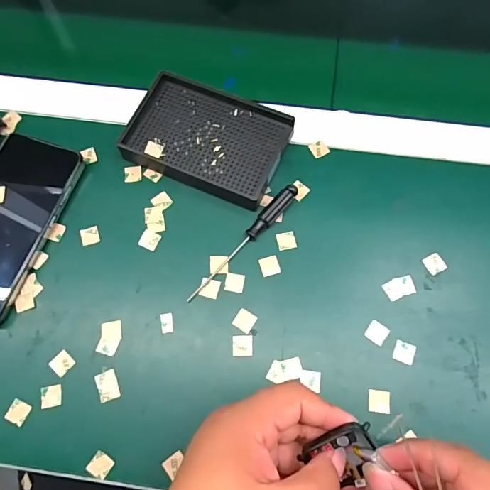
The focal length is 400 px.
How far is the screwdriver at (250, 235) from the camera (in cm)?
33.7
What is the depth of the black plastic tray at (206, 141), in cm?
36.5
